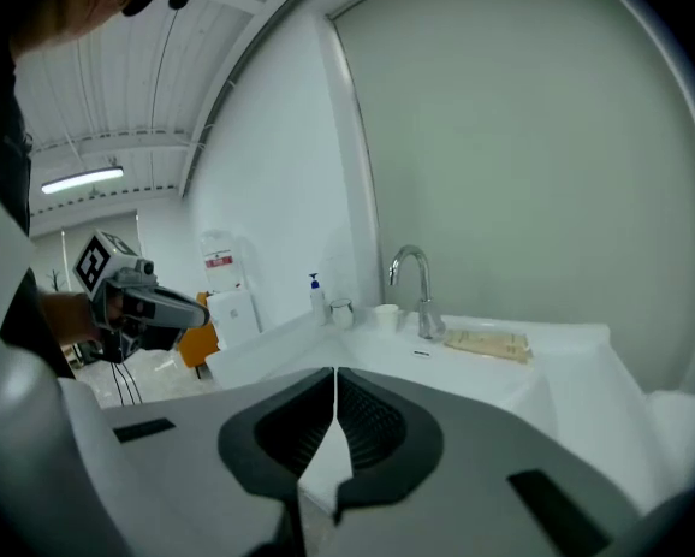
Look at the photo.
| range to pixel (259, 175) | 940 mm |
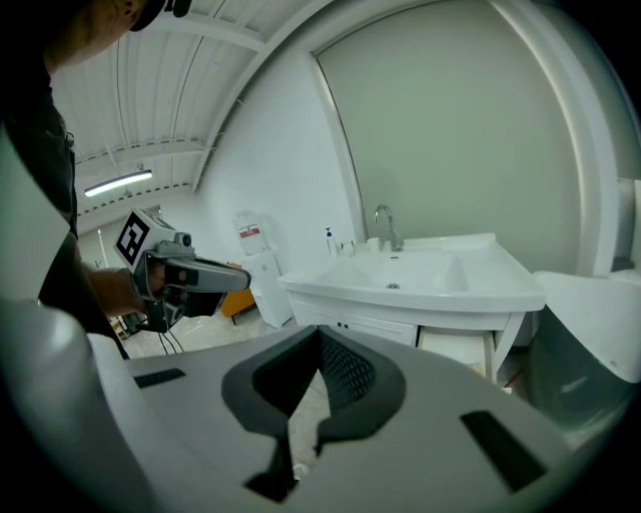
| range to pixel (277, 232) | 1501 mm |
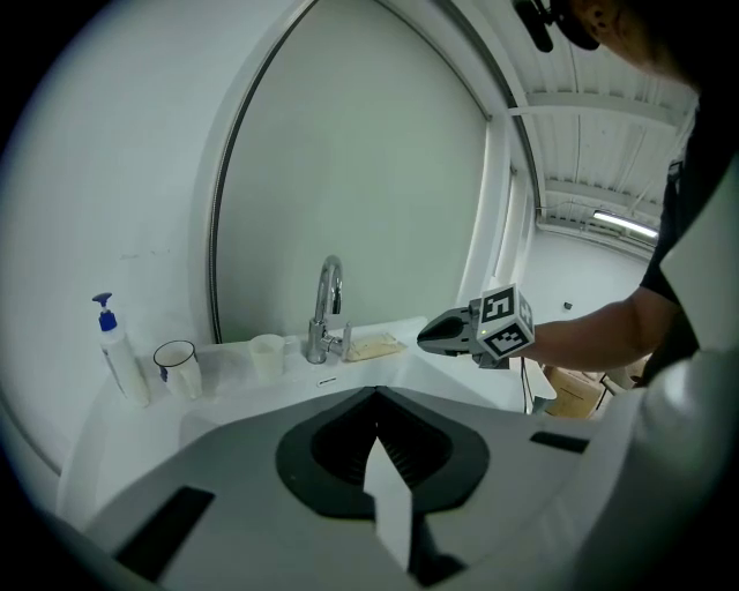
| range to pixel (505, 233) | 1863 mm |
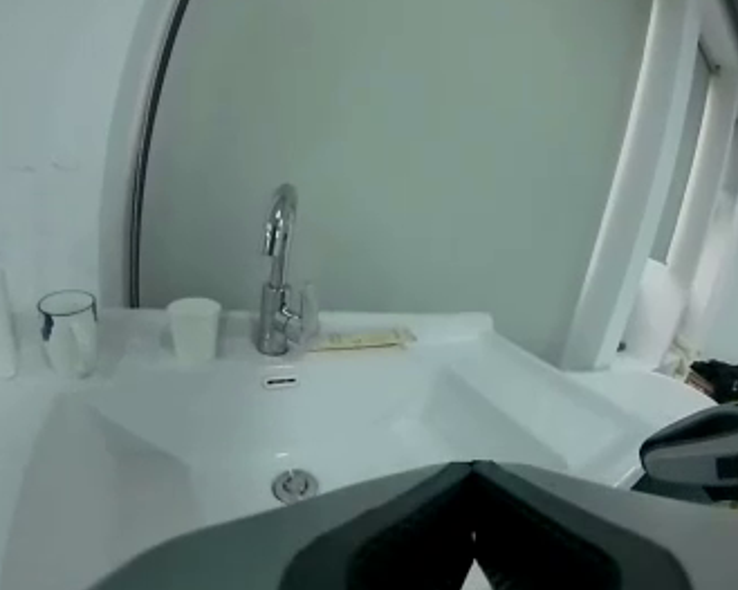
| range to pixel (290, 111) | 651 mm |
